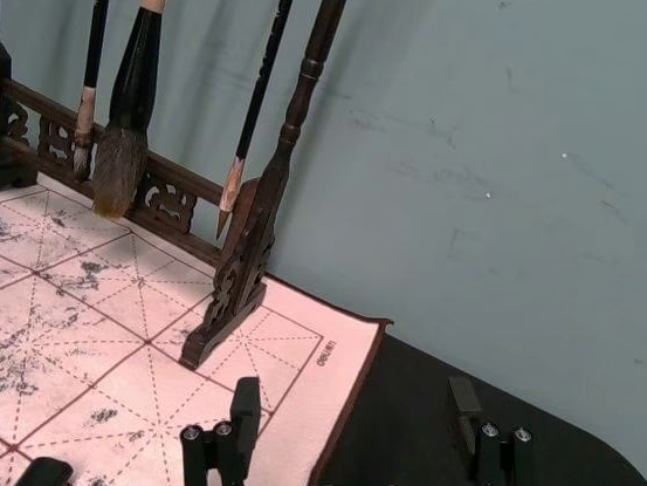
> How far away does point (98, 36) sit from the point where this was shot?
29.8 centimeters
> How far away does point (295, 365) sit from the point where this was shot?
34.7 centimeters
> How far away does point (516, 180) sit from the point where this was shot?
36.6 centimeters
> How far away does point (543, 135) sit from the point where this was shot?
35.0 centimeters
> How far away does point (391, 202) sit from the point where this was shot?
40.2 centimeters
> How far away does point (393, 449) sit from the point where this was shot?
30.4 centimeters
